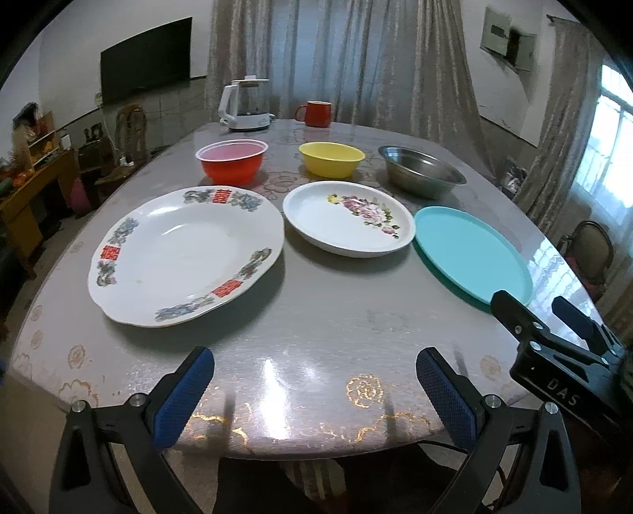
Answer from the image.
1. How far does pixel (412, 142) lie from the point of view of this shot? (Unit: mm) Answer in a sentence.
Measured from the camera, pixel (412, 142) is 732 mm away.
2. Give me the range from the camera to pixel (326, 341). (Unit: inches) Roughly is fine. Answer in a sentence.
From the viewpoint of this photo, pixel (326, 341) is 7 in away.
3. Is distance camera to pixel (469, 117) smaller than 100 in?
yes
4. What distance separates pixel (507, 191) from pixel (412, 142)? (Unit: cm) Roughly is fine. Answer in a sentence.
A string stretched from pixel (507, 191) to pixel (412, 142) would measure 201 cm.
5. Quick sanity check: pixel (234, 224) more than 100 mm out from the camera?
yes
